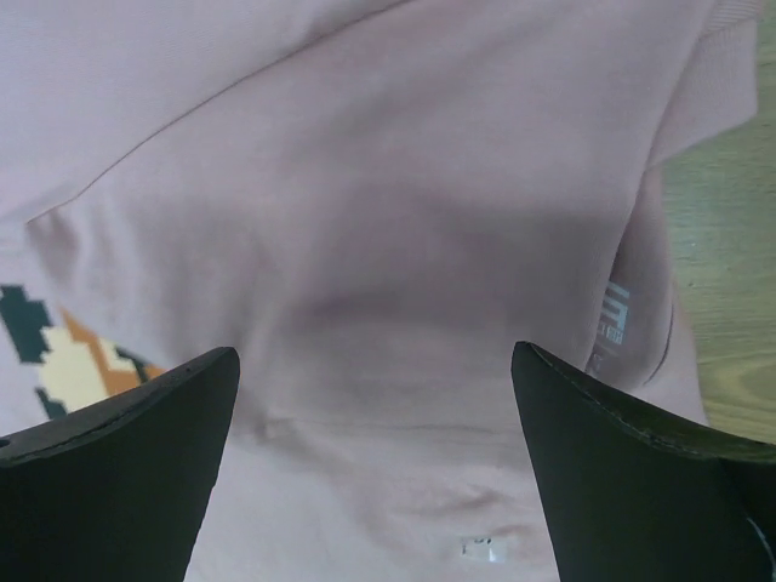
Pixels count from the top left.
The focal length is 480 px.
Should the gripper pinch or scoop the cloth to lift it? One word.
Pinch
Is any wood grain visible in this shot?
Yes, along the right side.
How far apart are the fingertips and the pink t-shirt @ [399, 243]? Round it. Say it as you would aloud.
Four centimetres
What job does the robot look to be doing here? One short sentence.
It seems to be folding or handling a garment on a wooden surface.
